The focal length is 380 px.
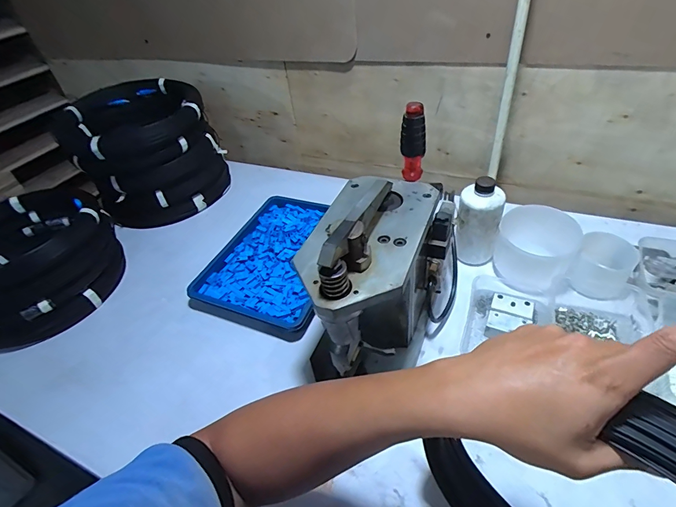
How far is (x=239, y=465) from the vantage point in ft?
1.00

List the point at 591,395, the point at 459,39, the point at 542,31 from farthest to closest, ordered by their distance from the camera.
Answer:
the point at 459,39 → the point at 542,31 → the point at 591,395

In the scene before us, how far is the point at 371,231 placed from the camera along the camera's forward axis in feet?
1.54

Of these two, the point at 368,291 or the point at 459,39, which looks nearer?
the point at 368,291

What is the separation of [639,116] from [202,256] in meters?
0.88

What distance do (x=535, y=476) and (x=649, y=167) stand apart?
2.202 ft

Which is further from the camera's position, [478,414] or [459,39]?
[459,39]

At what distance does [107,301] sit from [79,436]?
0.24m

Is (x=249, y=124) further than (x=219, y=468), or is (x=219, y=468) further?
(x=249, y=124)

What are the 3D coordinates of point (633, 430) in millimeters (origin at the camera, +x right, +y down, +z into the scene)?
(178, 107, 227)

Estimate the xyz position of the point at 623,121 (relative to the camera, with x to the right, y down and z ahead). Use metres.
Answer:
(0.551, -0.256, 0.726)

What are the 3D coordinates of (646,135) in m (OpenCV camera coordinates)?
(0.599, -0.228, 0.727)

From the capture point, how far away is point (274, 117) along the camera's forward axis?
1053 millimetres

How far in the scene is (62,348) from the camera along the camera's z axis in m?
0.65

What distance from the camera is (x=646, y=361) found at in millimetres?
216

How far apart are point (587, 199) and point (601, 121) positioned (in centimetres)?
18.6

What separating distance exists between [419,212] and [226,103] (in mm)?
776

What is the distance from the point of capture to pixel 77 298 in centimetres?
66.2

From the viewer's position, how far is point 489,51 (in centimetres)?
76.6

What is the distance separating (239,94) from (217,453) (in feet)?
3.07

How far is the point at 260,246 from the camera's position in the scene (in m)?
0.77

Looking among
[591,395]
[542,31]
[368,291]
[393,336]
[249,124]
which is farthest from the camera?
[249,124]

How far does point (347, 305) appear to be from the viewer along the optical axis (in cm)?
38.8
